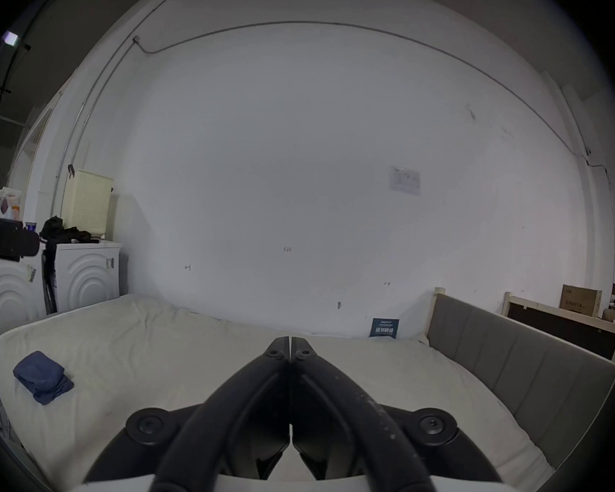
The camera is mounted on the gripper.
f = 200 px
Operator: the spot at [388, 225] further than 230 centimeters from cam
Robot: Nope
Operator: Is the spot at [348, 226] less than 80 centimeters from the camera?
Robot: Nope
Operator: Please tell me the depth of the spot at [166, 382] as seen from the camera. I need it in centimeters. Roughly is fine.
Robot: 44
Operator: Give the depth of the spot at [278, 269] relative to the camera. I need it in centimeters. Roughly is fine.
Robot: 116
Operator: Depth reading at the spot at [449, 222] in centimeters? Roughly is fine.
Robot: 115
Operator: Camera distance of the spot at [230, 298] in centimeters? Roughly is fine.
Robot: 116
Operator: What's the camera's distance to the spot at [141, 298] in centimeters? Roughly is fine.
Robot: 102
